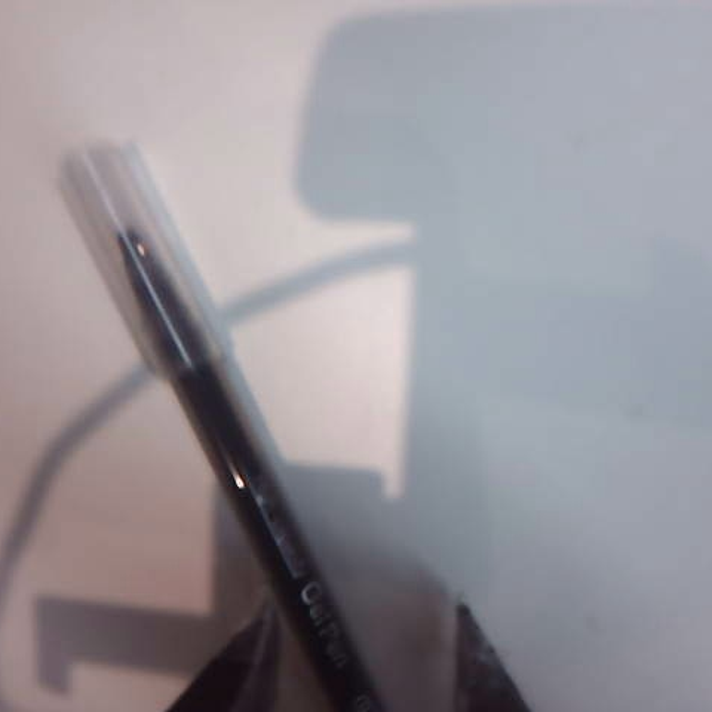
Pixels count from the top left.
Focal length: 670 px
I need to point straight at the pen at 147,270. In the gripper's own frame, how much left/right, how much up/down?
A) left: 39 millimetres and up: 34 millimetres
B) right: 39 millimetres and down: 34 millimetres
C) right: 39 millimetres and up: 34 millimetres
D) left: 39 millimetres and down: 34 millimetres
A) left: 39 millimetres and up: 34 millimetres
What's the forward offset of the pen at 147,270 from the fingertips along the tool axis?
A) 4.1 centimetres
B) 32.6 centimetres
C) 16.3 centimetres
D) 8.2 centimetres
A) 4.1 centimetres
